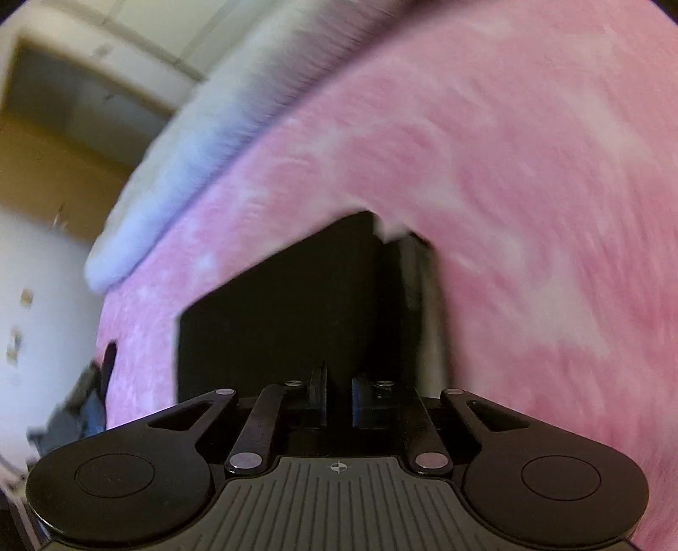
Q: Find the depth of the spot at (174, 232). No need to be exact.
A: 62 cm
Q: Find the depth of the spot at (498, 534). No need to be exact.
A: 3 cm
Q: Find the depth of the spot at (174, 256). No need to be exact.
A: 57 cm
Q: Find the depth of the spot at (143, 252). No need to be exact.
A: 76 cm
Q: Find the depth of the spot at (399, 480). No need to be exact.
A: 5 cm
